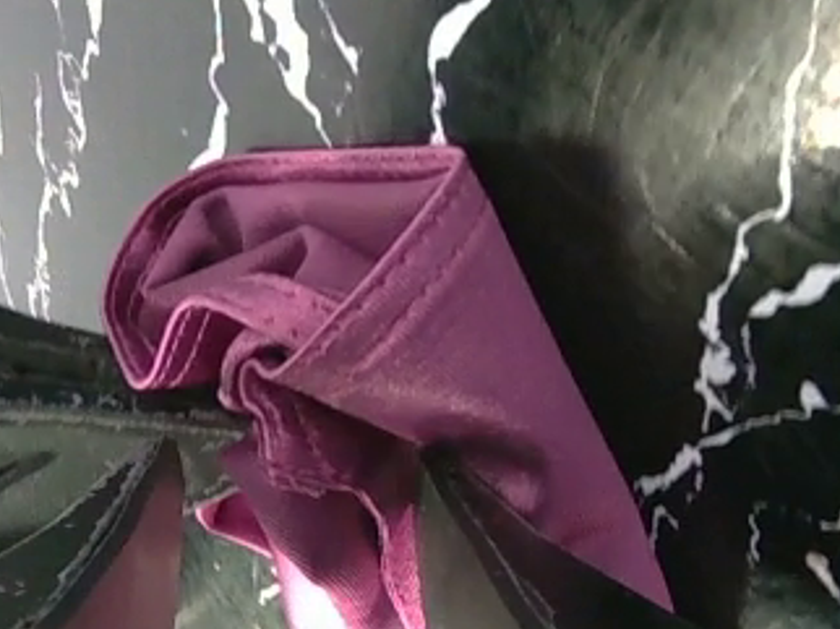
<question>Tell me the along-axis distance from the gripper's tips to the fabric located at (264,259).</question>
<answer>1.9 centimetres</answer>
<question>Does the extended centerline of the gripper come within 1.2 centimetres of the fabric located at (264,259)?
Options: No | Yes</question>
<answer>No</answer>
